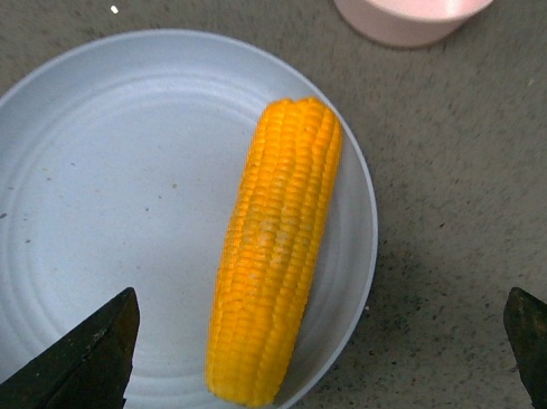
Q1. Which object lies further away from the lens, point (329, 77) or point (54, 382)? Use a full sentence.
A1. Checking point (329, 77) against point (54, 382), the farther from the camera turns out to be point (329, 77).

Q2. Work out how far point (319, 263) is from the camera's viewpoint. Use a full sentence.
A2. The distance from the camera to point (319, 263) is 24.4 cm.

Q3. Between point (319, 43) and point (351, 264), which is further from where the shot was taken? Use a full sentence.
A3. Of point (351, 264) and point (319, 43), the more distant from the viewpoint is point (319, 43).

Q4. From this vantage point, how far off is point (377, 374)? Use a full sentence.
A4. The distance between the lens and point (377, 374) is 24.4 cm.

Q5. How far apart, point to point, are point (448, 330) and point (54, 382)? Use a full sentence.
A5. distance from point (448, 330) to point (54, 382) is roughly 23.0 cm

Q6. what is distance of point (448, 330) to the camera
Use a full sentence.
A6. Point (448, 330) sits 25.3 cm from the camera.

